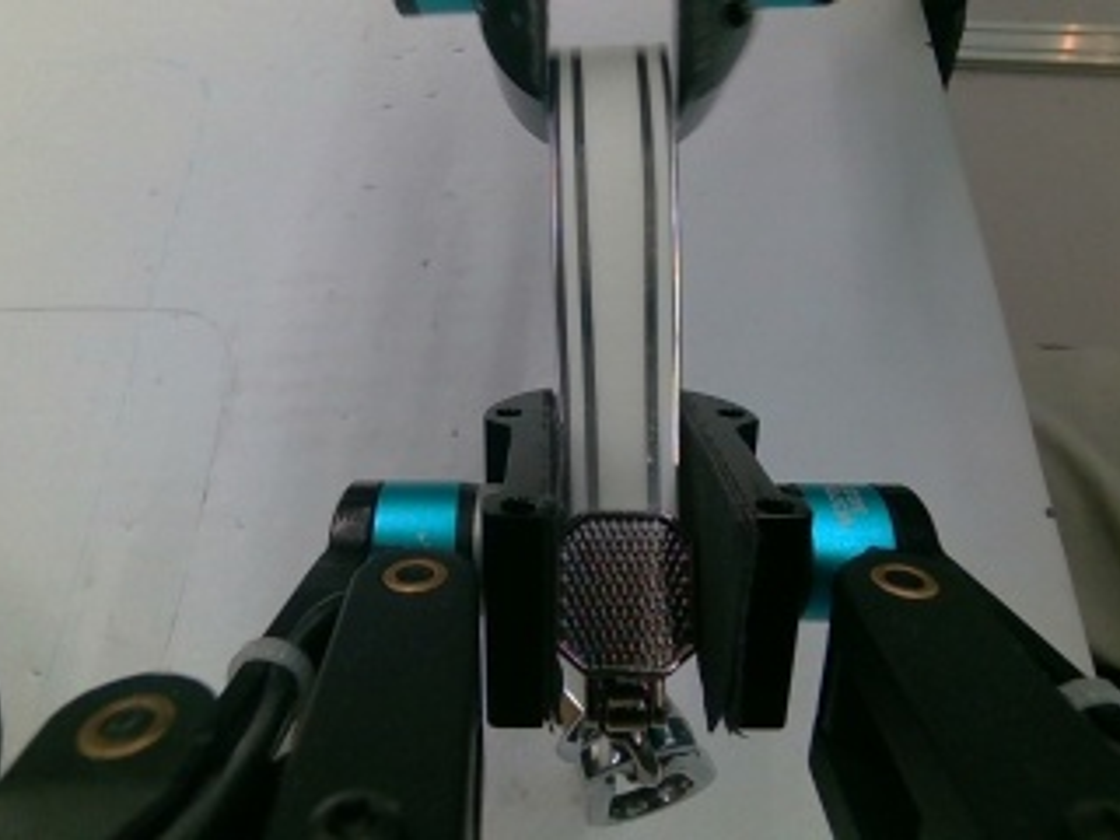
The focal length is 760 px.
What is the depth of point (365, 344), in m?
0.265
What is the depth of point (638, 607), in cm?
8.5
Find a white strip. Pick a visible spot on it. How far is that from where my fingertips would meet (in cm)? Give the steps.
Where the fingertips would meet: pixel (608, 462), depth ≈ 11.2 cm
White strip: pixel (614, 92), depth ≈ 9.5 cm
Ahead = object depth - fingertip depth = 9.5 - 11.2 = -1.7 cm
Right of the fingertips ≈ -0.1 cm
Down from the fingertips ≈ -4.7 cm
Straight-line distance = sqrt(ahead^2 + right^2 + down^2) = sqrt((-1.7)^2 + (-0.1)^2 + (-4.7)^2) = 5.0 cm
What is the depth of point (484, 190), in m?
0.291
